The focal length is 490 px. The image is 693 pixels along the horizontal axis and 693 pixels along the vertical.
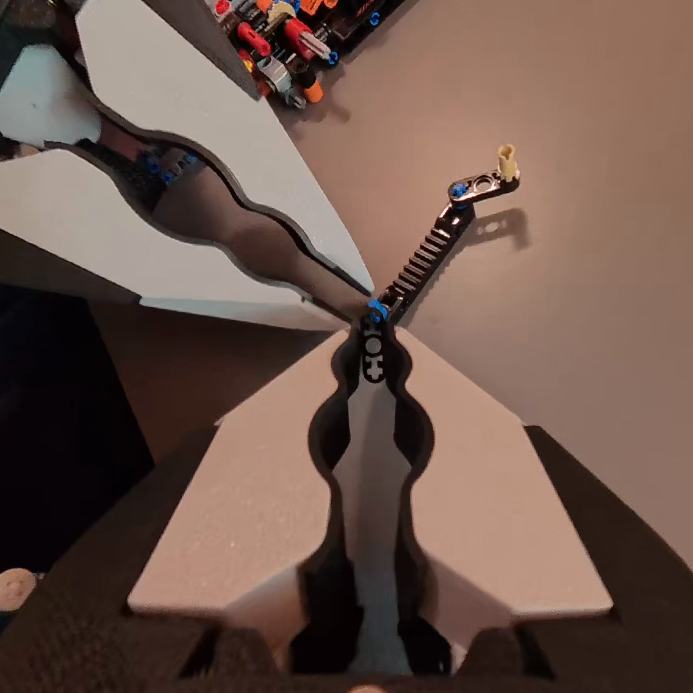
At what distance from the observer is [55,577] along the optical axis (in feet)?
0.220

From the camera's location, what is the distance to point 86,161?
129 millimetres

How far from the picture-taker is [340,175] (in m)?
0.204

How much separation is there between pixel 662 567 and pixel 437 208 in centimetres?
14.3

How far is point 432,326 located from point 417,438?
74 millimetres

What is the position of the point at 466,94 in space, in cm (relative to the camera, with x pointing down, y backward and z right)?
(-9.6, -19.4, 4.8)

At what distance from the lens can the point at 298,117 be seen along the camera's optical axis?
223mm

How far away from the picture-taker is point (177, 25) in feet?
0.417

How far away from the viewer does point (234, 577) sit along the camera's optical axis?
0.066 metres

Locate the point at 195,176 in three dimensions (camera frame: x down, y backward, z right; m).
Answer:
(-0.076, -0.234, -0.067)

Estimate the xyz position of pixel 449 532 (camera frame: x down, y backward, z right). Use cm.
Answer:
(2.8, -7.1, 1.6)

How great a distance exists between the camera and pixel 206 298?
0.473ft

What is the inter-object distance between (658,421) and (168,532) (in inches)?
5.10

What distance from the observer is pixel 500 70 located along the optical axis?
0.631 feet

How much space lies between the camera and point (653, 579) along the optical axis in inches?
2.47
